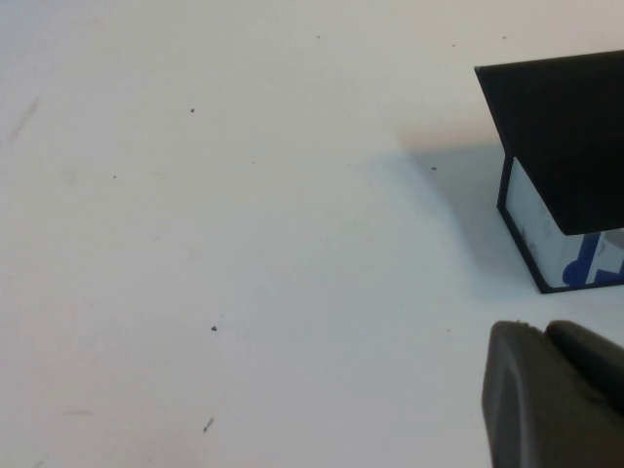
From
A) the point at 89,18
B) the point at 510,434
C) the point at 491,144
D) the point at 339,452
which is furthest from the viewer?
the point at 89,18

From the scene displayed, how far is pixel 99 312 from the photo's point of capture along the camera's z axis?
0.305 metres

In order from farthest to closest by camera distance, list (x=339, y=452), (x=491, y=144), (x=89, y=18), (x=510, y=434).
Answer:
(x=89, y=18) > (x=491, y=144) > (x=339, y=452) > (x=510, y=434)

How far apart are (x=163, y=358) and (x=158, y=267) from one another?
58mm

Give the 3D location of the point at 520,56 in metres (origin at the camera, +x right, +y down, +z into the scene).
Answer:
(0.153, -0.134, 0.429)

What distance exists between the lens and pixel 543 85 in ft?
0.993

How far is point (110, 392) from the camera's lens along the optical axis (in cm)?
27.4

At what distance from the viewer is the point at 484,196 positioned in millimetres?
340

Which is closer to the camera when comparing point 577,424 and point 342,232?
point 577,424

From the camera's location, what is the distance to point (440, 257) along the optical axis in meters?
0.311

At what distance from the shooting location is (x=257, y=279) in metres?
0.312

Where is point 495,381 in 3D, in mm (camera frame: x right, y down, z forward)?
(32, 24, 100)

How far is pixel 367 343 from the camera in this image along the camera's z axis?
10.99 inches

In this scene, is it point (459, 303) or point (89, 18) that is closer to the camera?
point (459, 303)

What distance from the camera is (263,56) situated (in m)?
0.462

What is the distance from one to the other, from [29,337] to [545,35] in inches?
15.88

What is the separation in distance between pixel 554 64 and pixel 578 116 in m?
0.036

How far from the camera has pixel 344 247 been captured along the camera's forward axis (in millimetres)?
323

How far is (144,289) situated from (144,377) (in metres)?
0.054

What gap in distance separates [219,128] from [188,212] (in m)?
0.080

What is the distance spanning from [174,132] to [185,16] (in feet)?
0.547

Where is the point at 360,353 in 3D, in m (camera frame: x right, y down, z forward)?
(0.024, 0.052, 0.276)

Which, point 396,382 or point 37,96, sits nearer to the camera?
point 396,382
